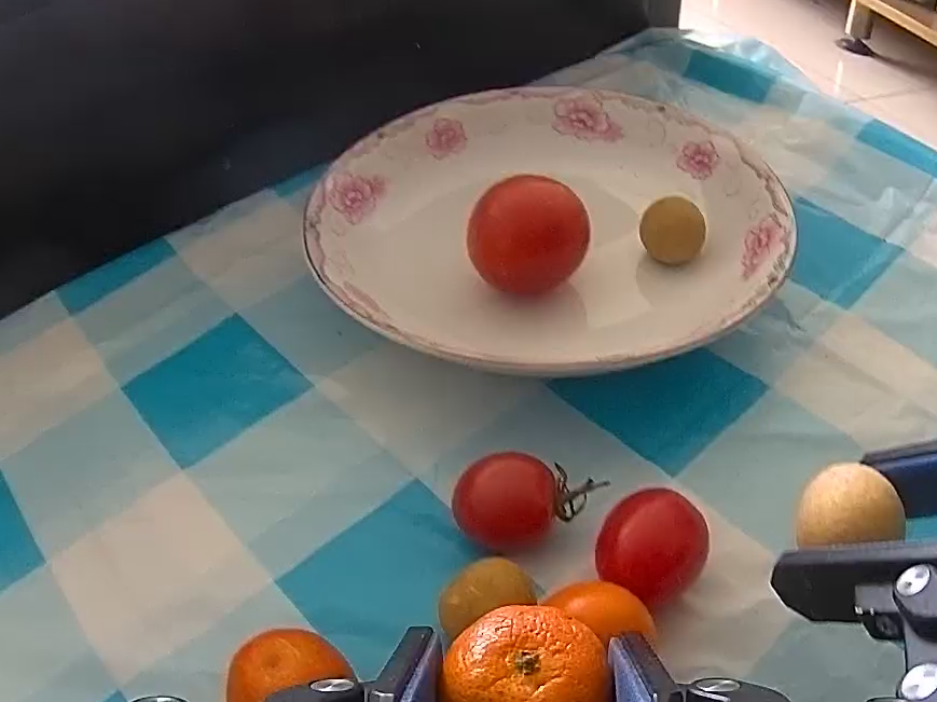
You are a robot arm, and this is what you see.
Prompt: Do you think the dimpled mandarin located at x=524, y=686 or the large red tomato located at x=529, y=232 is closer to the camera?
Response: The dimpled mandarin, I think.

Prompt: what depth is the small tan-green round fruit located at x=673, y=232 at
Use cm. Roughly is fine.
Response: Estimated at 28 cm.

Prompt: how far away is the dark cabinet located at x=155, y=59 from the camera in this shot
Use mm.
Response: Depth: 274 mm.

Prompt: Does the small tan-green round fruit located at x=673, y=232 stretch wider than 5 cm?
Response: no

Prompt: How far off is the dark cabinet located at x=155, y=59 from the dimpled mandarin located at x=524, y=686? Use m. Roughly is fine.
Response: ~0.29 m

